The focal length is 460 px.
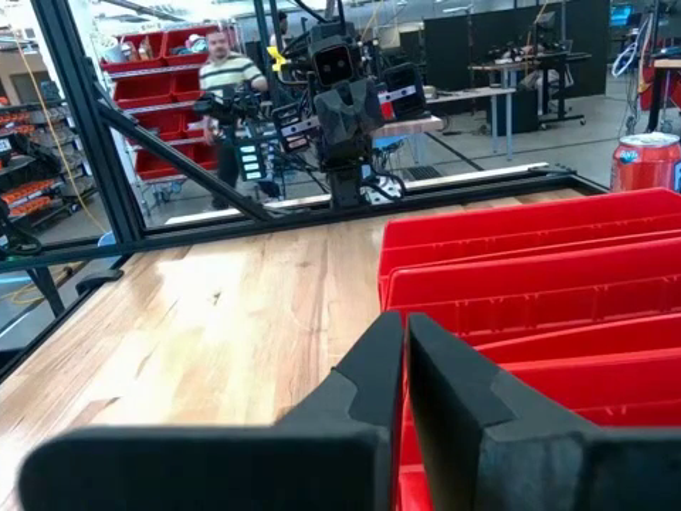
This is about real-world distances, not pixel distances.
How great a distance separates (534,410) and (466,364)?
0.64 inches

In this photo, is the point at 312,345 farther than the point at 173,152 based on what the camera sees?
No

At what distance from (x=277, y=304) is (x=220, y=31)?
433.7cm

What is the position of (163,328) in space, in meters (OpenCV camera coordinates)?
(-0.193, 0.080, 0.515)

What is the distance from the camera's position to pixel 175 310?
553mm

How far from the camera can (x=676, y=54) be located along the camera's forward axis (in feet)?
10.829

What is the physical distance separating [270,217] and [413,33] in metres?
5.060

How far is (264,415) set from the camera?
35.5 centimetres

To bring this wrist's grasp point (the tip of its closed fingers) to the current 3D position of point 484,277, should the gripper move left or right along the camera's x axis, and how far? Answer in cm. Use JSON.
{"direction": "right", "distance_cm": 7.9}

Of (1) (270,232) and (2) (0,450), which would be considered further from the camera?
(1) (270,232)

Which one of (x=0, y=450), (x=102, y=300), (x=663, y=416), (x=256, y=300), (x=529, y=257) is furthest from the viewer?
(x=102, y=300)

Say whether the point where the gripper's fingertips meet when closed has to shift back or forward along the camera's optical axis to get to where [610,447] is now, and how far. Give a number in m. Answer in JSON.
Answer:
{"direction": "back", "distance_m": 0.075}

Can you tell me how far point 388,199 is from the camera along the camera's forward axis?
774mm

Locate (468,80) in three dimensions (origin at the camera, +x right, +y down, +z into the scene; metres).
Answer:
(1.476, -2.009, 5.193)

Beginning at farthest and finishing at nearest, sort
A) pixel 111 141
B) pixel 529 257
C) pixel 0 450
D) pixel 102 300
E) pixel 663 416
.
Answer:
pixel 111 141, pixel 102 300, pixel 0 450, pixel 529 257, pixel 663 416

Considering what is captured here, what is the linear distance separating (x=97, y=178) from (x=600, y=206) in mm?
694

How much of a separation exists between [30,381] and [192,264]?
0.883 ft

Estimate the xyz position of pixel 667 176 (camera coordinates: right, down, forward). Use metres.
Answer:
(0.334, -0.080, 0.450)

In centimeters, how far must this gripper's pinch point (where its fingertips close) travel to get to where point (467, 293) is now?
20.7

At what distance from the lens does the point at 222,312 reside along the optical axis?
1.726ft

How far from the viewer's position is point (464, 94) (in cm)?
512.7

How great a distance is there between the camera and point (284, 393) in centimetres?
37.5

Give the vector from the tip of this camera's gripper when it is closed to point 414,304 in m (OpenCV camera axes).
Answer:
(0.035, 0.015, 0.203)

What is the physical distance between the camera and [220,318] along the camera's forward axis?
20.29 inches

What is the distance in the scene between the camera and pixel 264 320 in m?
0.495

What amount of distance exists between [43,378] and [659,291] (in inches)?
20.88

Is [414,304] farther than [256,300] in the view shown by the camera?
No
